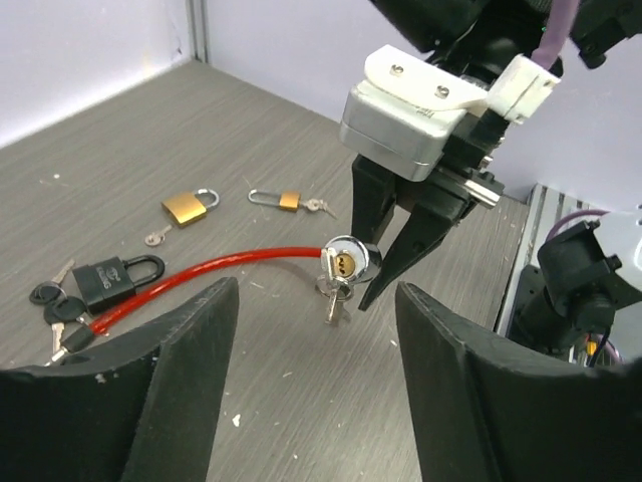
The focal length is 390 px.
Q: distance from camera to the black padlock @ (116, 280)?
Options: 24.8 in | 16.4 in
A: 16.4 in
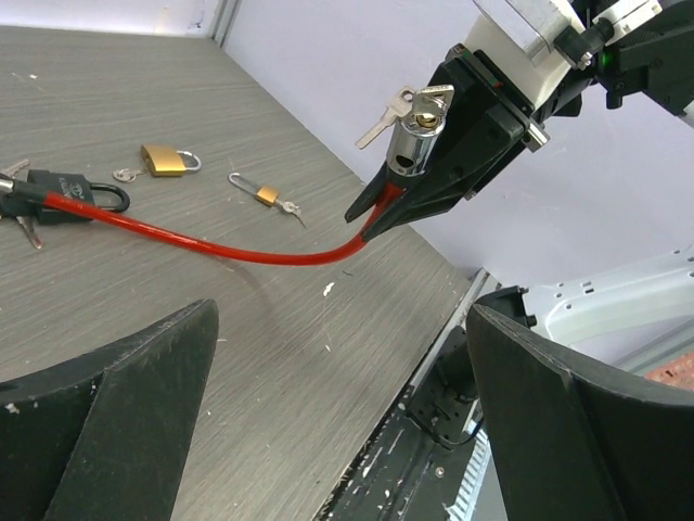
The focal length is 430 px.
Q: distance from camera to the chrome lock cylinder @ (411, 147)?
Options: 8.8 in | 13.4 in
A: 8.8 in
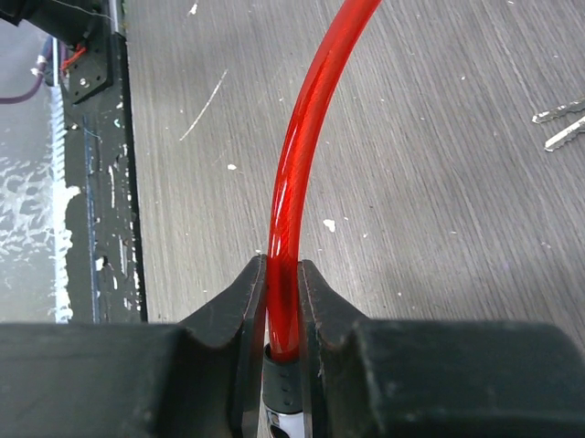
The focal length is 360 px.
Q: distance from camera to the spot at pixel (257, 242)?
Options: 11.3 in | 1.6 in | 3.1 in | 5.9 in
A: 11.3 in
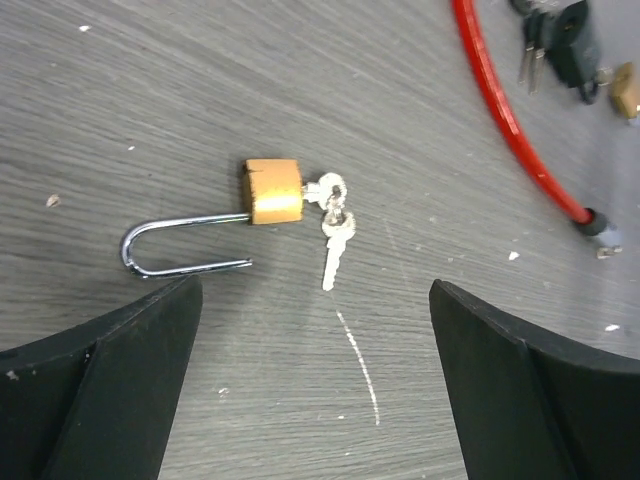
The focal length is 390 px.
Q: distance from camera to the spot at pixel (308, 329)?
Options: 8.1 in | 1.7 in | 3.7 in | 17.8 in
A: 8.1 in
